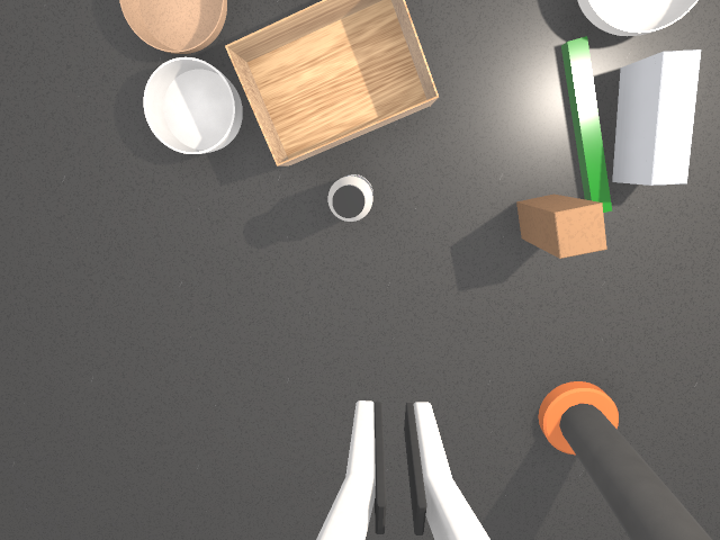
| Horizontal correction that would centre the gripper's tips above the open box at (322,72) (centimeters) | 16 |
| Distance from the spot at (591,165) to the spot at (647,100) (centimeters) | 8 |
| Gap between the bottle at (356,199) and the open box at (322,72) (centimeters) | 3 |
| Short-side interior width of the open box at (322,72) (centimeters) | 11 |
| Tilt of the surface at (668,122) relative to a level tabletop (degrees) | 0 |
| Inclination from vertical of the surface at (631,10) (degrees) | 89 |
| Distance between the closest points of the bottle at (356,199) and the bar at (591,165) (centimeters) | 23 |
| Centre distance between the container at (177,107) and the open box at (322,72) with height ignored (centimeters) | 15 |
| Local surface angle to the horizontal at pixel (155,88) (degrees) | 86 |
